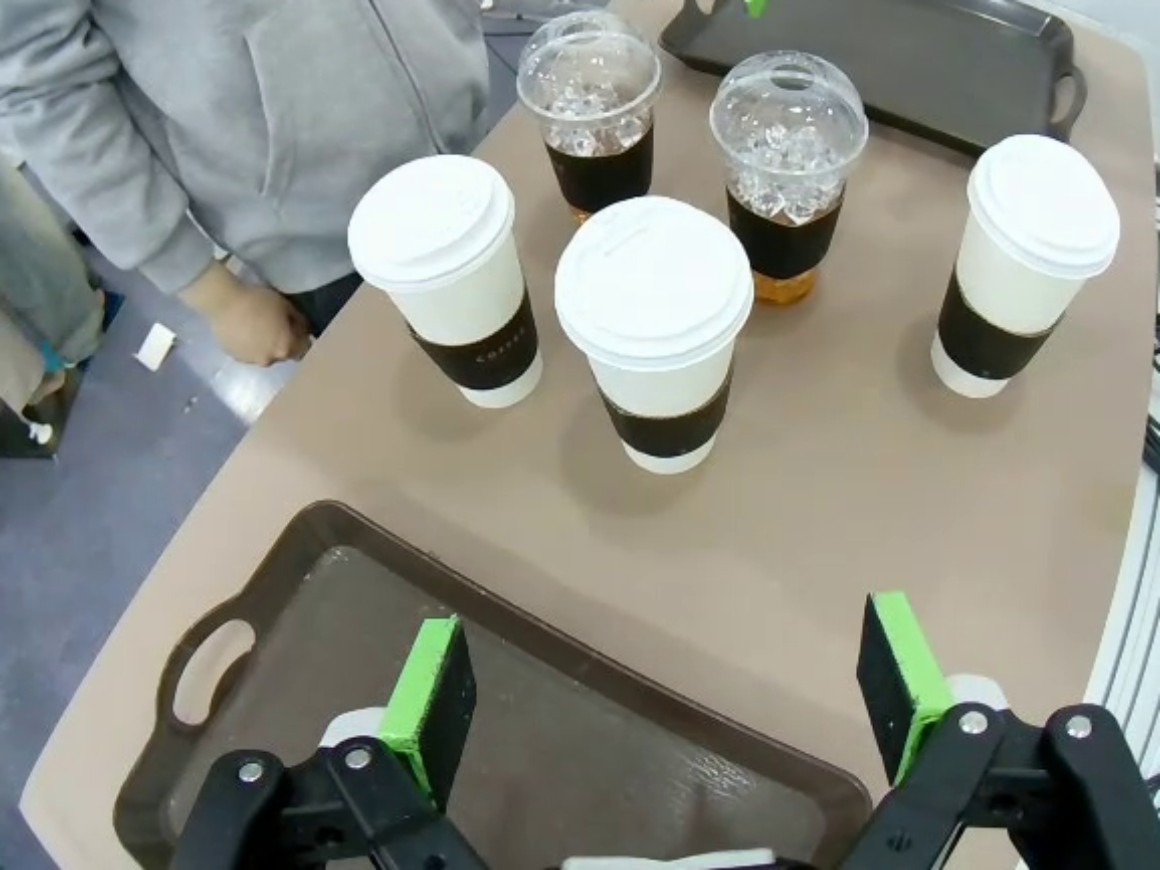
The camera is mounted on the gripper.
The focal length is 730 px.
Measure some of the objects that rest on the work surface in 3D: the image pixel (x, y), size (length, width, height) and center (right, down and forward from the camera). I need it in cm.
white paper coffee cup: [1042, 222], [8.2, 7.7, 17.1], [25.2, -8.0, 37.3] cm
white paper coffee cup: [656, 292], [8.4, 8.0, 16.9], [4.4, -3.6, 38.7] cm
white paper coffee cup: [435, 234], [8.3, 7.1, 16.8], [-6.7, -7.7, 42.6] cm

